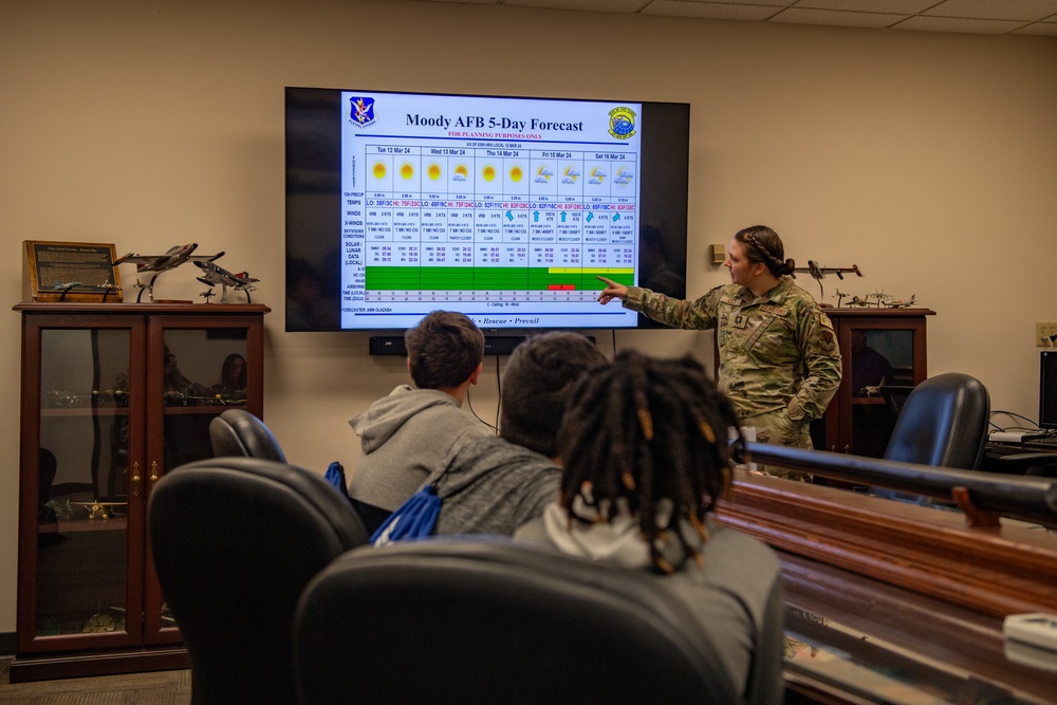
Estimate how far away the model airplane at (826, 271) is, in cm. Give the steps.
Endpoints: (794, 267), (863, 275)
Physical size ≈ 29.2 cm
Apparent size = √((863 − 794)² + (275 − 267)²) = 69 px
Focal length ≈ 930 px
Distance from the camera = focal length × physical size ÷ apparent size = 930 × 29.2 ÷ 69 = 393.6 cm
